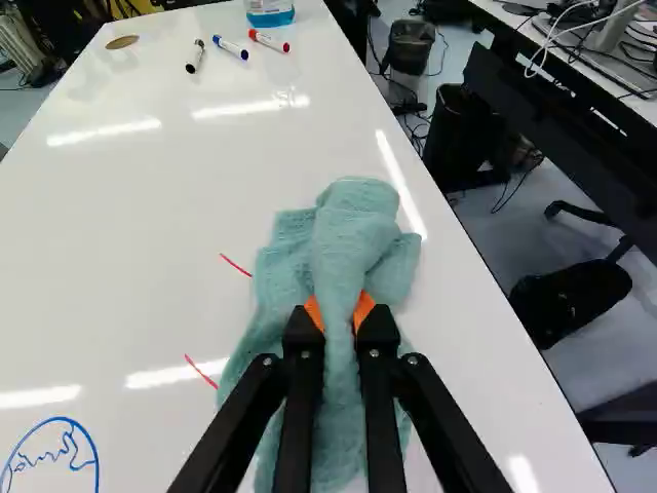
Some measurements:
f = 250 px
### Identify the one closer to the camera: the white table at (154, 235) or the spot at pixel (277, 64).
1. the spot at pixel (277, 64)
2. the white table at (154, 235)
2. the white table at (154, 235)

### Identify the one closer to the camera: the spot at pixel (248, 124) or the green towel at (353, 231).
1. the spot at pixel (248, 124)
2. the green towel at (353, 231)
2. the green towel at (353, 231)

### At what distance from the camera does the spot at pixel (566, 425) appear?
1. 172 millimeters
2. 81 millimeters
1. 172 millimeters

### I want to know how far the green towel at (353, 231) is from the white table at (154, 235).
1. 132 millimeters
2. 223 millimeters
2. 223 millimeters

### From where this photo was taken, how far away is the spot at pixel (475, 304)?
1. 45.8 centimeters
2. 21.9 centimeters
2. 21.9 centimeters

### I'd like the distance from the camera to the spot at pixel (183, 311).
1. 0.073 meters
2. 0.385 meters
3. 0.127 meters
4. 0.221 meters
4. 0.221 meters

